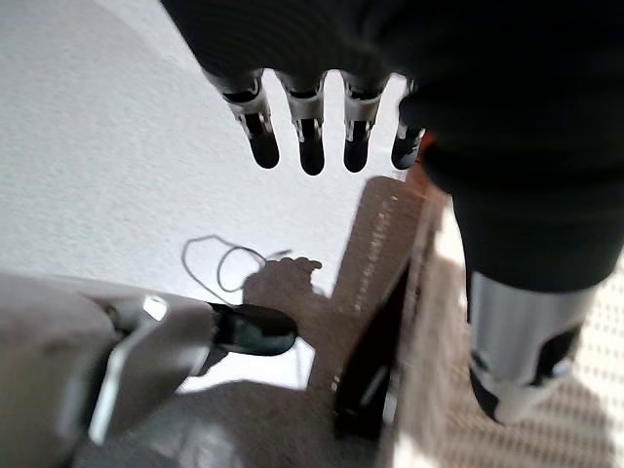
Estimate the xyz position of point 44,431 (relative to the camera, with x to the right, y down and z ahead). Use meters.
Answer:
(-0.102, 0.067, 0.113)

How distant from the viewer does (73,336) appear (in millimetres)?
120

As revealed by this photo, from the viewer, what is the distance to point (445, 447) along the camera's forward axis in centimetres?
11.9

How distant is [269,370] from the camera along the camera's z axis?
48.9cm

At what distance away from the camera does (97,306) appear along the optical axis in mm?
140

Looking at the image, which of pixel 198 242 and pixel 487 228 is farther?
pixel 198 242

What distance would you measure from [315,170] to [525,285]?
140mm

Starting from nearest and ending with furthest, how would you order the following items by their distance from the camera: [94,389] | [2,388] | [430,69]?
[430,69] < [2,388] < [94,389]

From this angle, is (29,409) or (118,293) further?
(118,293)

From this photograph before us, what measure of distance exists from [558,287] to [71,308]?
16.4 cm

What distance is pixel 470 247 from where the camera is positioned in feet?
0.224

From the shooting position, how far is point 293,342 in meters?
0.489

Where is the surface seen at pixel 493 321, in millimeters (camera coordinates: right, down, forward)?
(41, 17, 72)

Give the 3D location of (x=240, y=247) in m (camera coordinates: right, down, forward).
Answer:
(-0.128, -0.007, 0.497)

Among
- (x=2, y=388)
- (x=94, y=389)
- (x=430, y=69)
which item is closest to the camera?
(x=430, y=69)

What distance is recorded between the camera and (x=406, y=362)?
0.379ft

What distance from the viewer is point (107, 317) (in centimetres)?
14.1

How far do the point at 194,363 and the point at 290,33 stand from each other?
0.237 meters

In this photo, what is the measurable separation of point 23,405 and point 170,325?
2.93 inches

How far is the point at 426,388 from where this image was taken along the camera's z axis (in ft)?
0.353

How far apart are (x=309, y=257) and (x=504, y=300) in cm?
44.5

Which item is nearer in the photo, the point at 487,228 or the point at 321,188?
the point at 487,228

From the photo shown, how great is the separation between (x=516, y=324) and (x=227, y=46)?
0.091 meters
